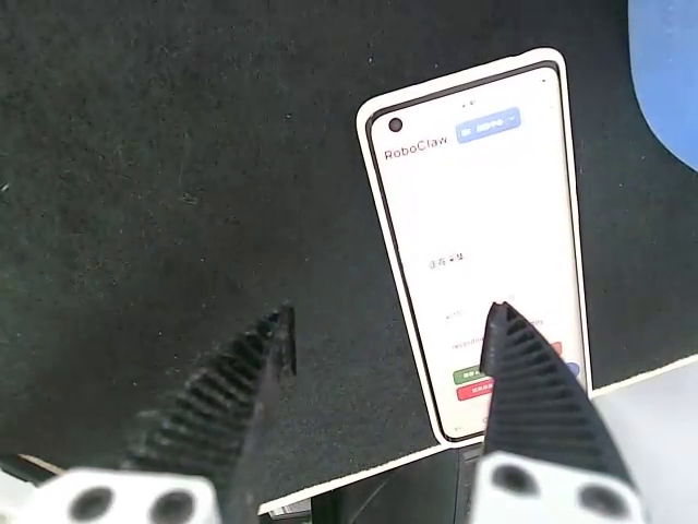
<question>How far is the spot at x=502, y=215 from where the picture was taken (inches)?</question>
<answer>About 7.4 inches</answer>
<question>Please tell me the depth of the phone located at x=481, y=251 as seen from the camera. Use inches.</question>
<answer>About 7.6 inches</answer>
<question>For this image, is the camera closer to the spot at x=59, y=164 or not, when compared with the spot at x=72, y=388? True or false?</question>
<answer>True</answer>
